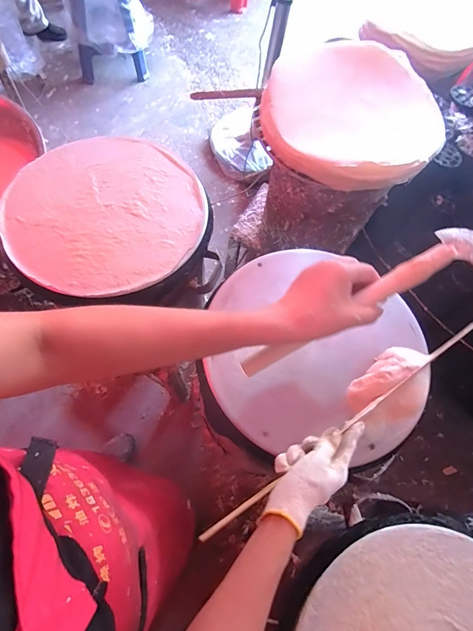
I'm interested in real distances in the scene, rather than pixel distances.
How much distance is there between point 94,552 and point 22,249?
504mm

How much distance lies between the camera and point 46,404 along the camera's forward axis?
127.7 cm

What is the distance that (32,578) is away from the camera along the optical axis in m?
0.219

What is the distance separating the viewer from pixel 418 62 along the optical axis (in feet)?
4.004

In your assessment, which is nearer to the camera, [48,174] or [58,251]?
[58,251]

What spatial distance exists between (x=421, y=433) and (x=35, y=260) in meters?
1.386

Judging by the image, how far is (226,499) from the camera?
1205mm

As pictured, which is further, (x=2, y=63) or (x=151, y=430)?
(x=151, y=430)

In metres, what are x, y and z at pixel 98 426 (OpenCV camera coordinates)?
(-0.504, 0.405, 1.282)

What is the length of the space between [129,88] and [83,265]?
1828 millimetres

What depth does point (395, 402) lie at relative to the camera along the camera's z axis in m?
0.557

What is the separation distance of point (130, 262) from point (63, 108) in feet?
5.818

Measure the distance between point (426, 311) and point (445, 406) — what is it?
0.482 meters

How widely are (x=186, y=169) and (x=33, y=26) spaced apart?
2035 millimetres

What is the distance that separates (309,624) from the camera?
428mm

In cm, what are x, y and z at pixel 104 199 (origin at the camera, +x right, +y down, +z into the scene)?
(-25.2, -22.0, 67.5)

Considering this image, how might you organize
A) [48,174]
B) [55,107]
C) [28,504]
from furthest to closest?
[55,107], [48,174], [28,504]

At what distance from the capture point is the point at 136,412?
1312mm

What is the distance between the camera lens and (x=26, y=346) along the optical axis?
275 millimetres

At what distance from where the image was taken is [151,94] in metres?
1.997

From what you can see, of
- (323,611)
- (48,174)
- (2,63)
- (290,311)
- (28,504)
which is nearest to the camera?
(28,504)

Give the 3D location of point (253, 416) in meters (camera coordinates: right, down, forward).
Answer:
(0.025, 0.155, 0.544)

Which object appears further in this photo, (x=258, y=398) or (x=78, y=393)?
(x=78, y=393)
